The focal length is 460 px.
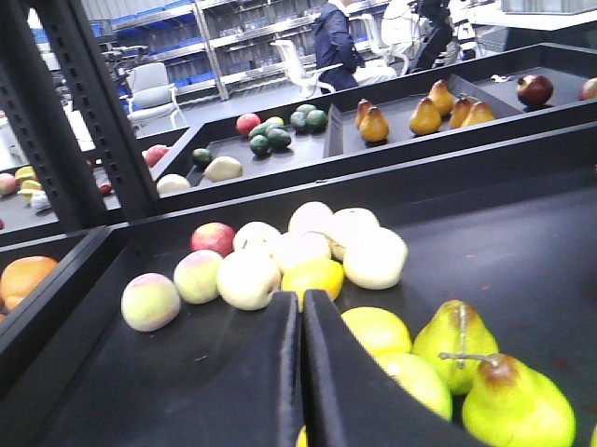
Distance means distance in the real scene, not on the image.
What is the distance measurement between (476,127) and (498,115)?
8.71 inches

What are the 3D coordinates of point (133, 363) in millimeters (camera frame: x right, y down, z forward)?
(-207, 198, 594)

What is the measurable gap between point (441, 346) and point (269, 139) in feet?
3.257

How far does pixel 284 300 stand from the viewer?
0.110 metres

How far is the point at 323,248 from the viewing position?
25.49 inches

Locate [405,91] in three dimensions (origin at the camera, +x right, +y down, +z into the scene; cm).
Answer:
(36.2, -39.1, 153.9)

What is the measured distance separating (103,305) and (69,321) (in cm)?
7.6

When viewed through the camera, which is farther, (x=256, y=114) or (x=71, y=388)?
(x=256, y=114)

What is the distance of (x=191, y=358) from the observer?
0.575 metres

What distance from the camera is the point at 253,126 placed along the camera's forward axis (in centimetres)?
151.8

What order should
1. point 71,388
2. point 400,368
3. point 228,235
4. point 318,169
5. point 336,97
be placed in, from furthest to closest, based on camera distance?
point 336,97, point 318,169, point 228,235, point 71,388, point 400,368

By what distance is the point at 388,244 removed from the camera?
583 millimetres

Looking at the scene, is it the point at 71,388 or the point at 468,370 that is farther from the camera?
the point at 71,388

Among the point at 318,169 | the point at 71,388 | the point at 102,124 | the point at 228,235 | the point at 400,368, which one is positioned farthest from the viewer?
the point at 318,169

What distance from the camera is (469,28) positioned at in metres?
2.208

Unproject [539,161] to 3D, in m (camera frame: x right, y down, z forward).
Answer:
(0.411, -0.080, 0.786)

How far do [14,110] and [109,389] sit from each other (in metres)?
0.539

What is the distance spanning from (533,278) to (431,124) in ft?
2.094

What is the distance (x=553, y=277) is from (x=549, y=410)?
0.834 ft

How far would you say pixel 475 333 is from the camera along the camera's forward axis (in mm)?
404

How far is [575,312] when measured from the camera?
48.8 centimetres

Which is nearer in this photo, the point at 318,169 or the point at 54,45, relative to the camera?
the point at 54,45

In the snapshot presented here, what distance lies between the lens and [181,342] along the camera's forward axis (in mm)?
612
